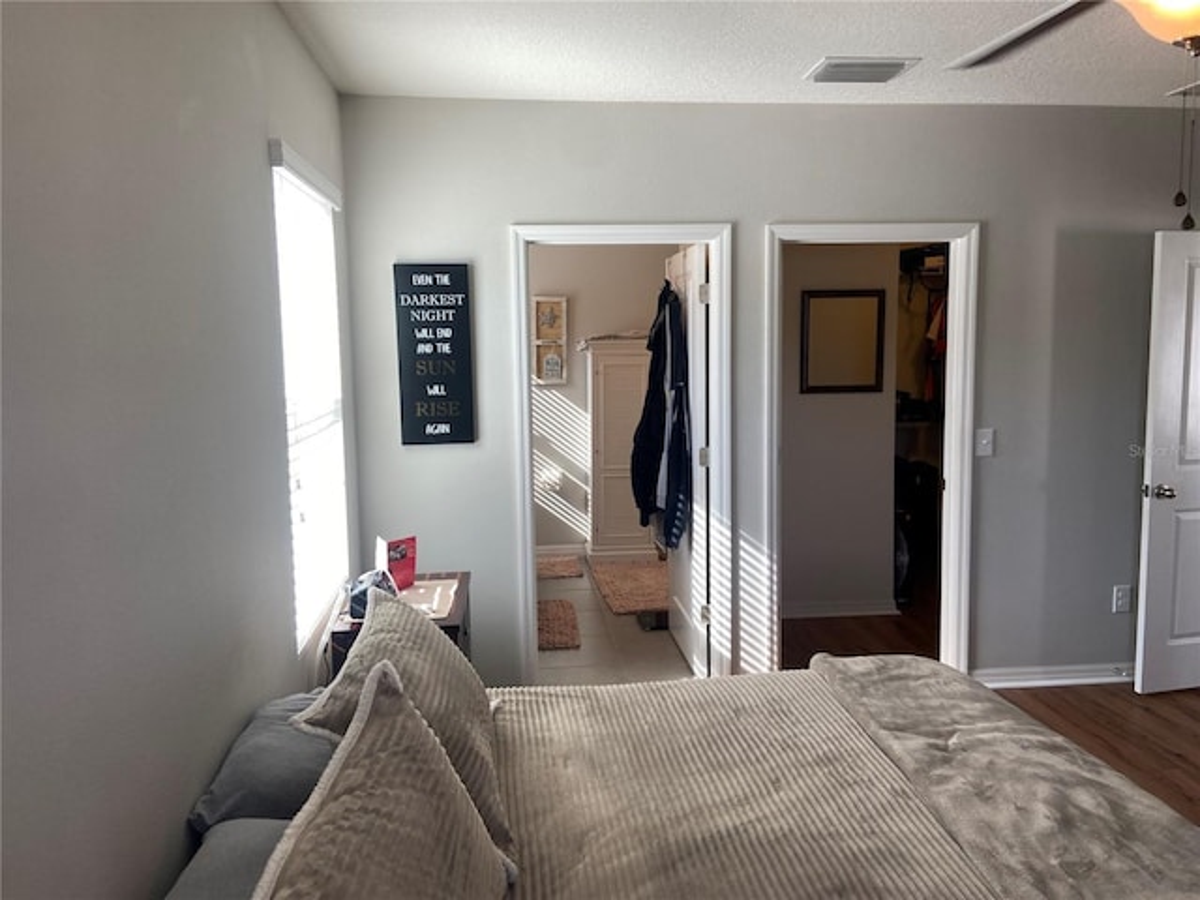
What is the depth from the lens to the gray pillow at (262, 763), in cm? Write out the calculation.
Opposite edges: (291, 695), (204, 836)
Physical size across the view: about 32.4 cm
Size in the image = sqrt((291 - 204)^2 + (836 - 695)^2) = 166 px
Focal length: about 910 px
Depth = focal length * physical size / size in the image = 910 * 32.4 / 166 = 177.6 cm
